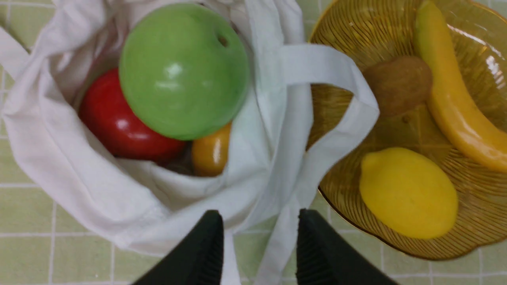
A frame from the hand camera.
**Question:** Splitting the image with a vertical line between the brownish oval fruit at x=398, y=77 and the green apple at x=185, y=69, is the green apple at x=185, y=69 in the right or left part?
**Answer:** left

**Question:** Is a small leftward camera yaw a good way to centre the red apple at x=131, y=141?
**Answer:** yes

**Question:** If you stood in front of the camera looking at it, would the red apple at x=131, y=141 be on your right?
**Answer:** yes

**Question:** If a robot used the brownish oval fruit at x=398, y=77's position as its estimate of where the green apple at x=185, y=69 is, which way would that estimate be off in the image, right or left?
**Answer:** right

